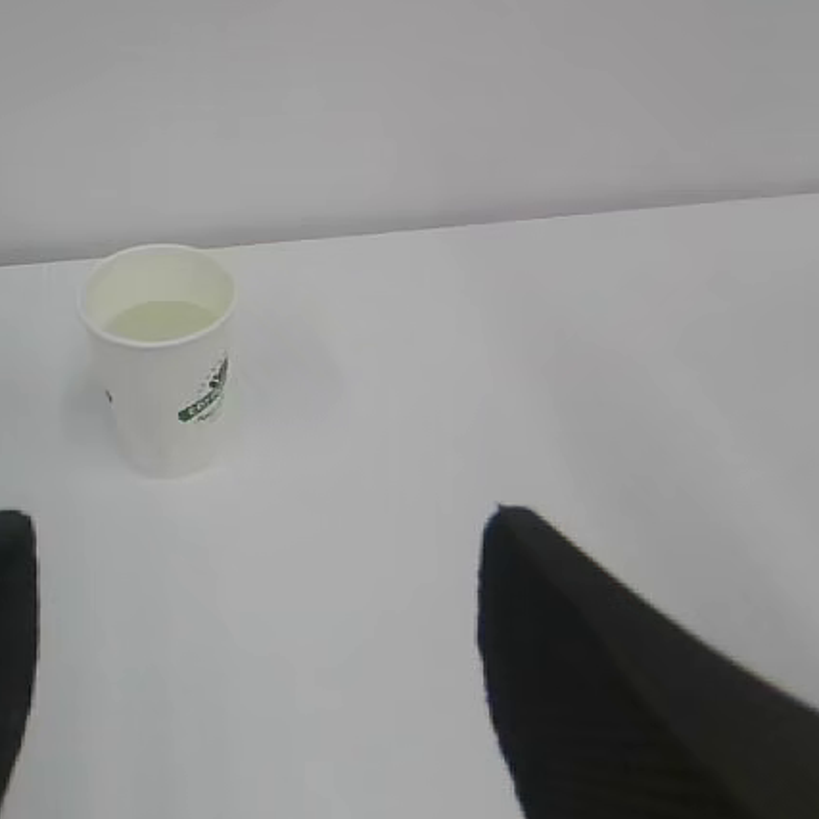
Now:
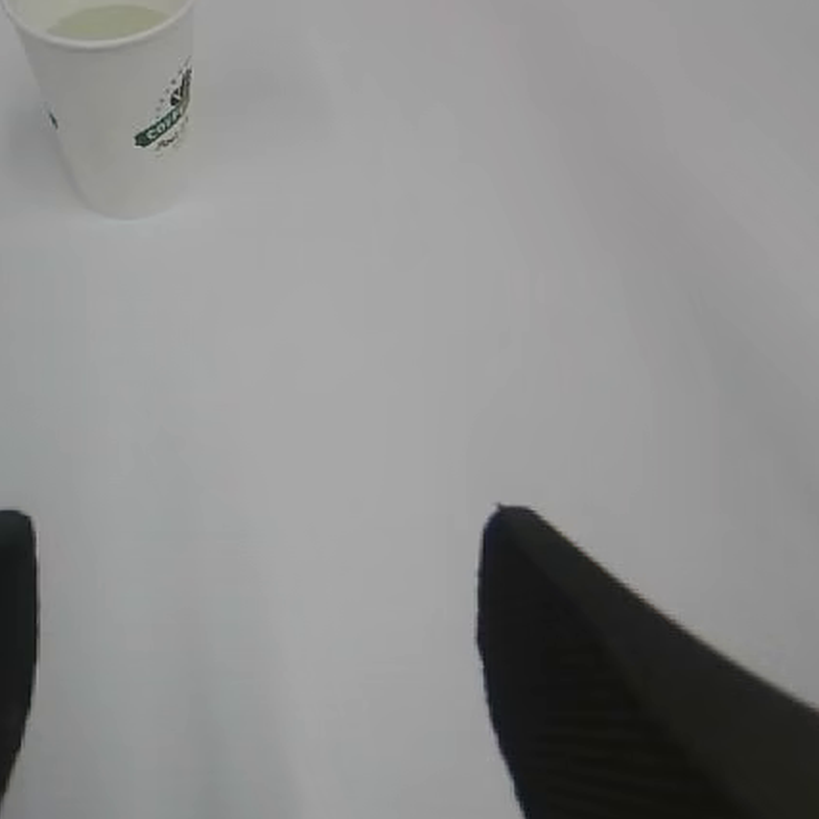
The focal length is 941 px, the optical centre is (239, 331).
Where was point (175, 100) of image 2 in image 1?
[214, 383]
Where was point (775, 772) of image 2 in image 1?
on the gripper
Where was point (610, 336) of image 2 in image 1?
hidden
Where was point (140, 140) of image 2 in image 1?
[183, 416]
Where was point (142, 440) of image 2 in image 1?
[172, 695]
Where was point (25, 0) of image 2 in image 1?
[94, 302]
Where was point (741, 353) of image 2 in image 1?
[722, 633]
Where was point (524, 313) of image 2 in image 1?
hidden
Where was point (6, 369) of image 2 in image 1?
[52, 620]
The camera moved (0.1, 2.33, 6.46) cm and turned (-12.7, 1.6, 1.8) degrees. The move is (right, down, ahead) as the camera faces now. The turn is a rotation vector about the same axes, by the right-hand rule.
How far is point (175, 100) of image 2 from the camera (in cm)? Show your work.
In image 1: (214, 383)
Lens distortion: small
With the camera's turn undone = (214, 383) rotated by (12.7, -1.6, -1.8) degrees = (185, 174)
Parallax in y = 174 - 100 = 74 px
Pixels from centre = 174 - 331 = -157 px
Depth = (focal length * move down - pixels from centre * move ahead) / parallax = (941 * 2.33 - (-157) * 6.46) / 74 = (2192.53 - (-1014.22)) / 74 = 3206.75 / 74 = 43.3 cm
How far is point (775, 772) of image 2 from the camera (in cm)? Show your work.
In image 1: it moves with the camera, so can't triangulate
Estimated depth: about 6.6 cm
